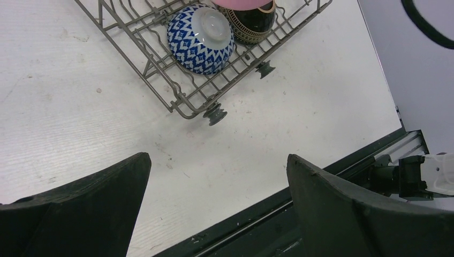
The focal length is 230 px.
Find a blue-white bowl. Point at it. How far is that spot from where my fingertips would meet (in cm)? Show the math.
Where the fingertips would meet: pixel (217, 157), depth: about 14.9 cm
Blue-white bowl: pixel (199, 29), depth: about 34.1 cm
Forward = object depth - fingertip depth = 34.1 - 14.9 = 19.2 cm
Right of the fingertips: about -3.4 cm
Down from the fingertips: about -16.7 cm
Straight-line distance = sqrt(forward^2 + right^2 + down^2) = sqrt(19.2^2 + (-3.4)^2 + (-16.7)^2) = 25.7 cm
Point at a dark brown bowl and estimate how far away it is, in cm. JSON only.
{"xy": [252, 21], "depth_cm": 40.4}
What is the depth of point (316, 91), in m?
0.525
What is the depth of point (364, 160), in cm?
56.4
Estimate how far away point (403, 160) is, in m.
0.469
